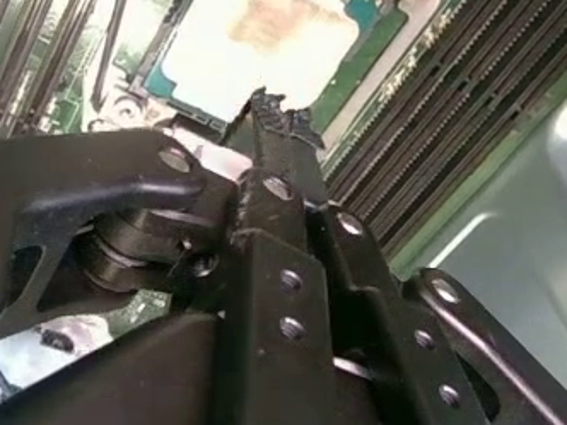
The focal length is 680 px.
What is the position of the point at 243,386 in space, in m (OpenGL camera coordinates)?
(-0.004, -0.018, -0.070)

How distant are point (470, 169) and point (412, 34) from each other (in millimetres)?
52

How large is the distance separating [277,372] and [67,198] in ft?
0.12

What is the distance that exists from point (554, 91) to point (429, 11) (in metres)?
0.05

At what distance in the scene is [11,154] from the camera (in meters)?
0.09

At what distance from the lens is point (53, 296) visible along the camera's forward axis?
10.1cm

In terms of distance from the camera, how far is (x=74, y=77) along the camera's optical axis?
0.612 feet

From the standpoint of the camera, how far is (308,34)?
0.18m

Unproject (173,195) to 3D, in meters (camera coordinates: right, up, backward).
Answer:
(-0.017, 0.003, -0.106)

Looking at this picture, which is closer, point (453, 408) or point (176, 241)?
point (453, 408)

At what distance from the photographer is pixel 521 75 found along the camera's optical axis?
200mm

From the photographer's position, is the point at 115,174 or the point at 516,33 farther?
the point at 516,33

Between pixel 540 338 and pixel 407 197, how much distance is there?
0.196 feet

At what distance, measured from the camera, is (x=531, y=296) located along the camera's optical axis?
19.5 centimetres

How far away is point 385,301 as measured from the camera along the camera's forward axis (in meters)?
0.10

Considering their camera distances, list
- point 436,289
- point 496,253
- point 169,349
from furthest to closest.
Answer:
point 496,253 > point 436,289 > point 169,349

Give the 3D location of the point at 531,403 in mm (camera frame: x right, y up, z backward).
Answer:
(37, -29, -106)

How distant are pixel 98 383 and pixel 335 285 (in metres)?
0.05

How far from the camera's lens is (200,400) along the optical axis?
7.4 cm

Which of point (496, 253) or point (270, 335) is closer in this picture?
point (270, 335)

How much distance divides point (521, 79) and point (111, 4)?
0.389 feet

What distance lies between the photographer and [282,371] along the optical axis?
75 mm

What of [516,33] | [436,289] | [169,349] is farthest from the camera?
[516,33]
